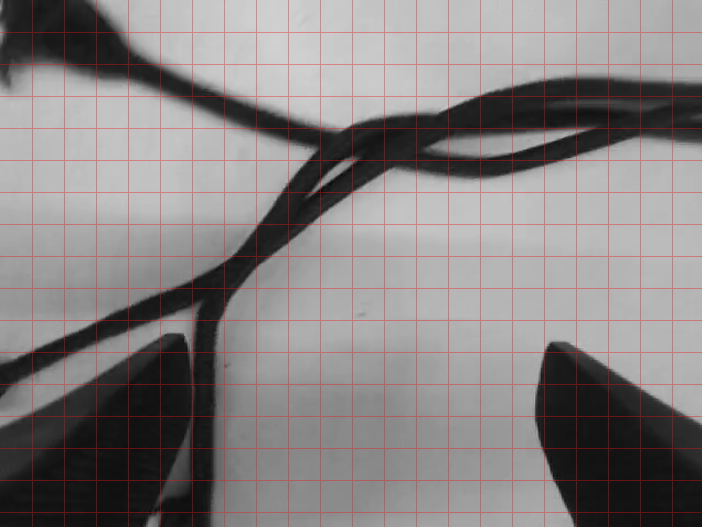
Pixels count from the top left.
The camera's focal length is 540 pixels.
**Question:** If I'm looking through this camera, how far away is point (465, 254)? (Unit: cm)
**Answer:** 17.3 cm.

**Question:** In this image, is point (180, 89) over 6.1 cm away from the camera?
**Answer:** Yes.

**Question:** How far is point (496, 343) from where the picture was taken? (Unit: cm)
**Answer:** 18.2 cm.

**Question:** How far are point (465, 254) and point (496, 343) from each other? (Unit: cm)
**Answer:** 3.3 cm.

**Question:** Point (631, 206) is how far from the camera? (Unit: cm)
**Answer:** 18.3 cm.

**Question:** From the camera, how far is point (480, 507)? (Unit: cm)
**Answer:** 19.2 cm.

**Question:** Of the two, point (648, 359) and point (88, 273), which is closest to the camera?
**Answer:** Point (88, 273).

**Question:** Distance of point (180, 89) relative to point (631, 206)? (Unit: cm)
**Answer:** 14.7 cm.

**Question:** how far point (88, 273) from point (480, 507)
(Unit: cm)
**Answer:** 15.1 cm.

